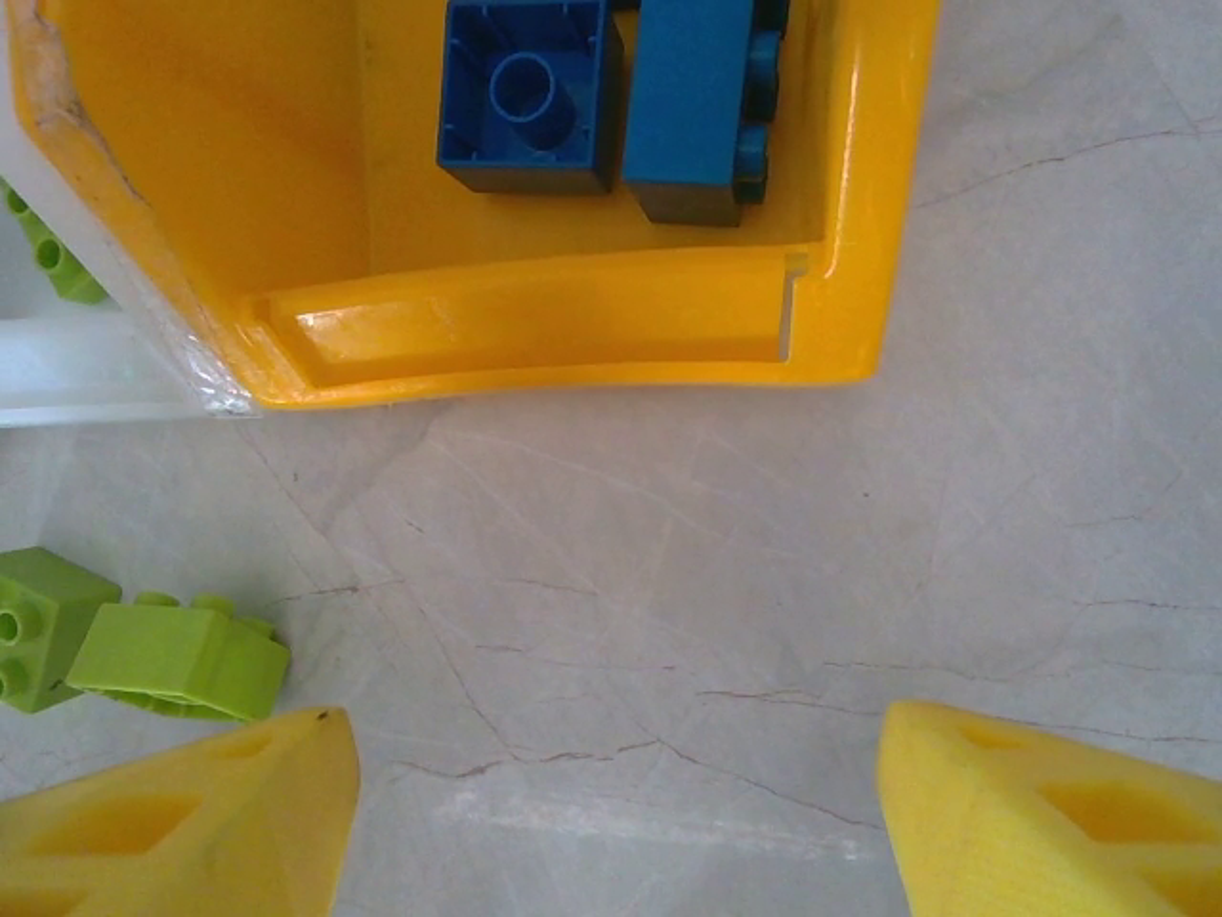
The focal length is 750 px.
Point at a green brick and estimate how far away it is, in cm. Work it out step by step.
Position in the image: (52, 597)
Endpoints: (61, 558), (61, 702)
Span in the image = 702 - 558 = 144 px
Actual span ≈ 3.8 cm
Depth = focal length * actual span / span in the image = 750 * 3.8 / 144 = 19.8 cm
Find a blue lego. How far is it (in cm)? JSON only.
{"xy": [707, 71], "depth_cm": 12.6}
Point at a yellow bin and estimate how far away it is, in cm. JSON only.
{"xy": [249, 142], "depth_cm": 13.5}
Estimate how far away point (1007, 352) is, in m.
0.149
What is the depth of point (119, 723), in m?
0.206
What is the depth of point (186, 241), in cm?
12.1
